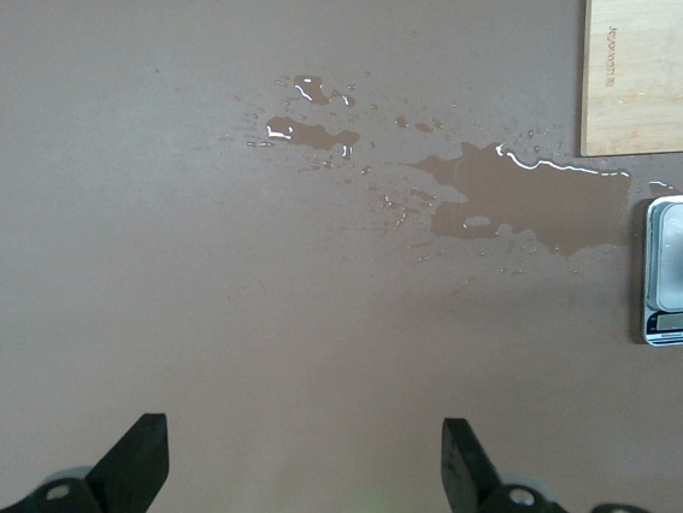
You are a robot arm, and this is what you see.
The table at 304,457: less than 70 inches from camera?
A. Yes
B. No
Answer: A
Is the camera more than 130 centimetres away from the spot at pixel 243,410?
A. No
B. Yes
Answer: A
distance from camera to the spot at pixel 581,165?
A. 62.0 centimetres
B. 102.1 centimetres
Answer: A
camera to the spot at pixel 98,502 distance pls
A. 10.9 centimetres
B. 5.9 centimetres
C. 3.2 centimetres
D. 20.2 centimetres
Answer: A
